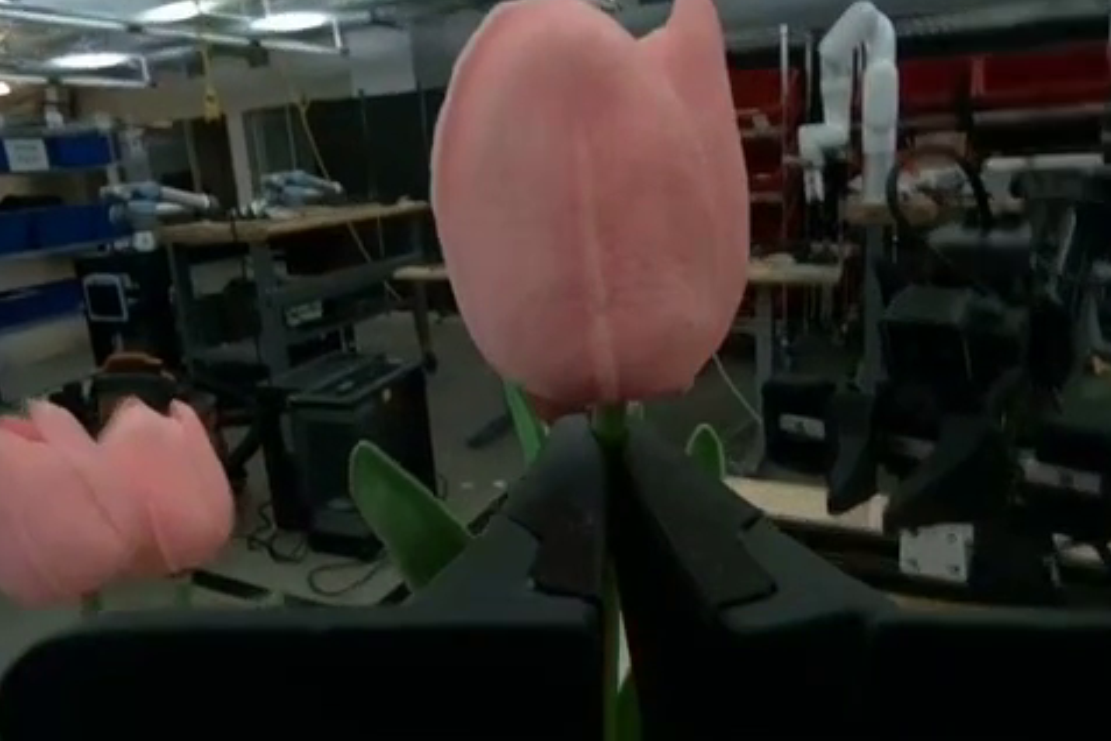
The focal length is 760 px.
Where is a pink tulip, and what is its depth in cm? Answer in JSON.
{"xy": [588, 171], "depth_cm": 8.6}
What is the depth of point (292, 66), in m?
5.345
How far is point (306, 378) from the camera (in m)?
2.492
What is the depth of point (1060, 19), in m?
3.482
